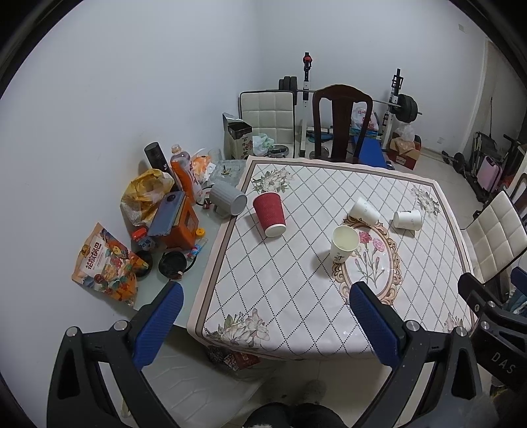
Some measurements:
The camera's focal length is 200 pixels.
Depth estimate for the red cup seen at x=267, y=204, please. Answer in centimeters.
57.1

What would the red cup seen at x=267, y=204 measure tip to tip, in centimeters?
12.9

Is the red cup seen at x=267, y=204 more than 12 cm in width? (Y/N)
N.

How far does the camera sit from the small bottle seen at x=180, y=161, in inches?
22.5

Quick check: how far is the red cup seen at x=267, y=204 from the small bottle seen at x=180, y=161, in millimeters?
307

